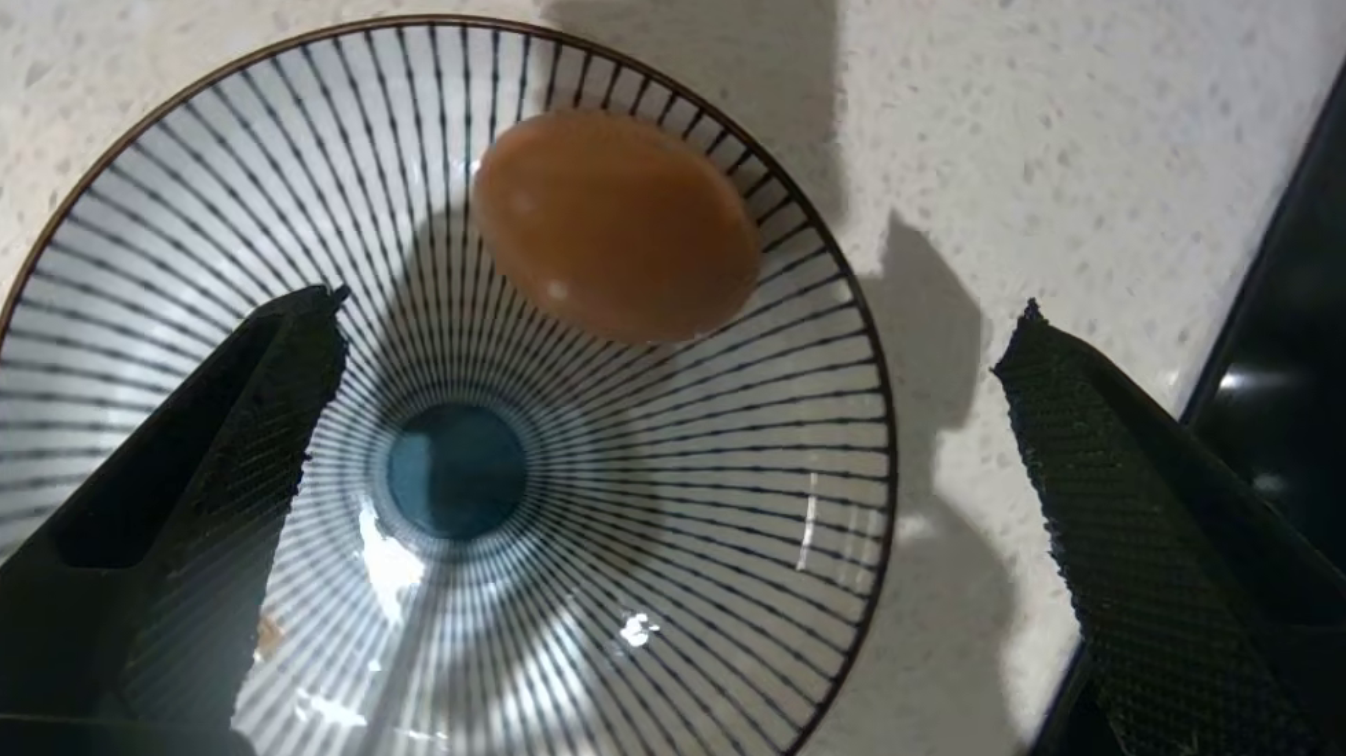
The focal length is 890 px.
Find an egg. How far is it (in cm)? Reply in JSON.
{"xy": [618, 231], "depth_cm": 16.8}
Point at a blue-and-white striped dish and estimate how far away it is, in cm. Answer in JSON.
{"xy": [575, 626], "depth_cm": 19.8}
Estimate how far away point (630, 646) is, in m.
0.199
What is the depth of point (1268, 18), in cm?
21.8
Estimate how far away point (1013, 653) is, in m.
0.221
